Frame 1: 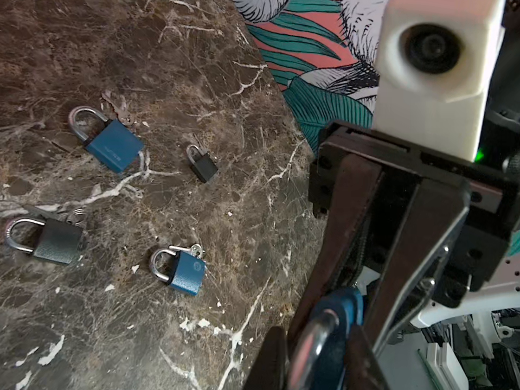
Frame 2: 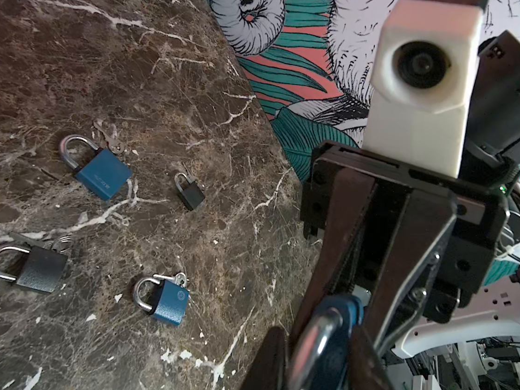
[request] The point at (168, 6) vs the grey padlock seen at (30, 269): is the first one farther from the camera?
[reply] Yep.
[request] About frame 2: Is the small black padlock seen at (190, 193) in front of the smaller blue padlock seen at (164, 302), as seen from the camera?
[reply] Nope.
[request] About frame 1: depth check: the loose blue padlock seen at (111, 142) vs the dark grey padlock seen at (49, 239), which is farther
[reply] The loose blue padlock.
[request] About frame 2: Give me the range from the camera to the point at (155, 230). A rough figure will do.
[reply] 413 millimeters.
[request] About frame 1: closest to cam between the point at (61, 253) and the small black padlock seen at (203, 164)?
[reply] The point at (61, 253).
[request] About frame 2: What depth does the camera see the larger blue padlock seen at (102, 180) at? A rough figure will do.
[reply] 366 millimeters.
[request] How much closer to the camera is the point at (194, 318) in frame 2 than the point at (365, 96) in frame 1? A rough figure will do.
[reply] 257 millimeters.
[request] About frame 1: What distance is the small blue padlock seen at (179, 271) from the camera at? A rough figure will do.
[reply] 372 millimeters.
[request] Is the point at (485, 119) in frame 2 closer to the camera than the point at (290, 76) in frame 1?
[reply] Yep.
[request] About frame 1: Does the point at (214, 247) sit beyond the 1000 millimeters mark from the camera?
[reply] Nope.
